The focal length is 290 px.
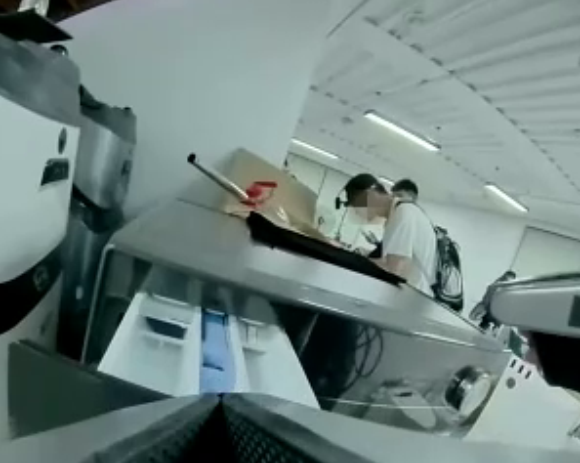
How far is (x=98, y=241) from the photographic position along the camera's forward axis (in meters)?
0.963

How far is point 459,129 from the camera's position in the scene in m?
3.592

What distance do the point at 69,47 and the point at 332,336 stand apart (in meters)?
1.808

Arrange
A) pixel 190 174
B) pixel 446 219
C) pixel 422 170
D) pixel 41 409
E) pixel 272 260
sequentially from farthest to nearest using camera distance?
pixel 446 219, pixel 422 170, pixel 190 174, pixel 272 260, pixel 41 409

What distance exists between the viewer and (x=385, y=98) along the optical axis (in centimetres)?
349.0

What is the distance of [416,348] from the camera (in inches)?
12.55

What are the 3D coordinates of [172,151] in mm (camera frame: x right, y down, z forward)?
(-625, -451, 1499)

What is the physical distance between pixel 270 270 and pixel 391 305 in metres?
0.175

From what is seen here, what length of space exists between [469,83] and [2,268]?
3.495m

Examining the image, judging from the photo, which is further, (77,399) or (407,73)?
(407,73)

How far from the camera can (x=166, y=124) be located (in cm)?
145.0

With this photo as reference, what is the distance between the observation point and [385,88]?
326.4cm

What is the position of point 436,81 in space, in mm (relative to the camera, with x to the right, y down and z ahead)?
(1508, -1486, 2784)

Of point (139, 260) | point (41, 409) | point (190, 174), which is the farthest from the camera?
point (190, 174)

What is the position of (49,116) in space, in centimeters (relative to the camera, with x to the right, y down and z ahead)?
(-40.1, -21.1, 38.4)

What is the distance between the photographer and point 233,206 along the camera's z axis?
100.6cm

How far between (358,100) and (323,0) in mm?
2306

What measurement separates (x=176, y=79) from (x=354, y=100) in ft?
9.587

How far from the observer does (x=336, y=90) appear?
11.998ft

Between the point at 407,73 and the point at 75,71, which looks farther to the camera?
the point at 407,73

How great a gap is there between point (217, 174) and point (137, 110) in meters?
0.789

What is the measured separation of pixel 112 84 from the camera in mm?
1282
